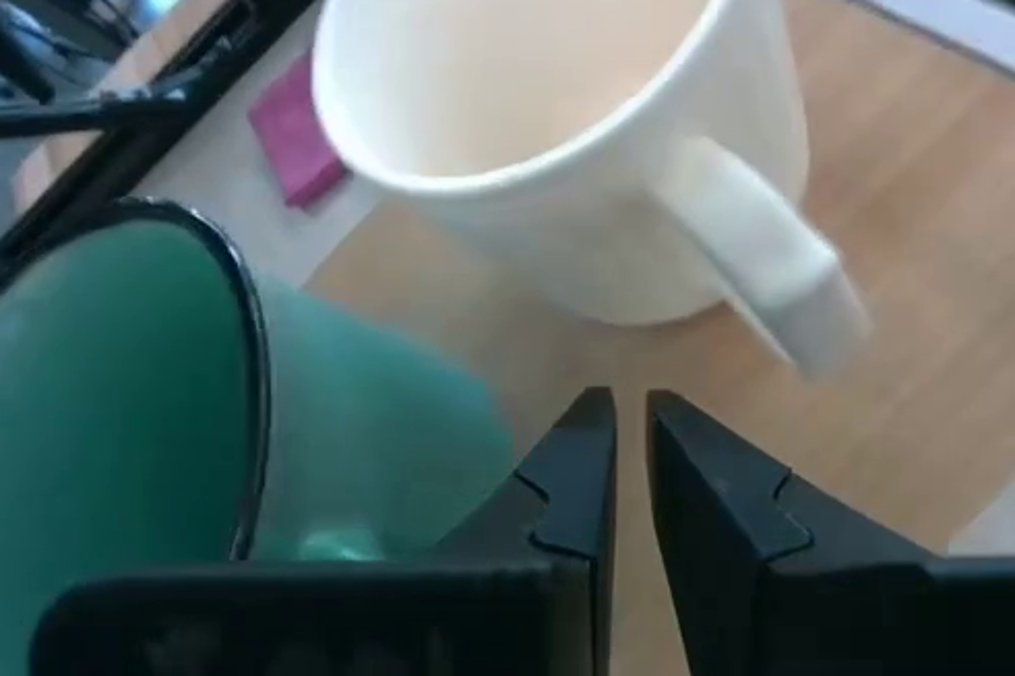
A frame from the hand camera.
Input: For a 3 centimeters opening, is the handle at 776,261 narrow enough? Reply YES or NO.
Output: YES
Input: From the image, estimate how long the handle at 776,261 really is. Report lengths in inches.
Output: approximately 1.5 inches
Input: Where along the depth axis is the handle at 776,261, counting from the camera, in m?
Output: approximately 0.090 meters
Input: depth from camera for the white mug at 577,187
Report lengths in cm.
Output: approximately 10.0 centimeters
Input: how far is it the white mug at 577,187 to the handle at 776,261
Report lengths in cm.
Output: approximately 3.1 centimeters
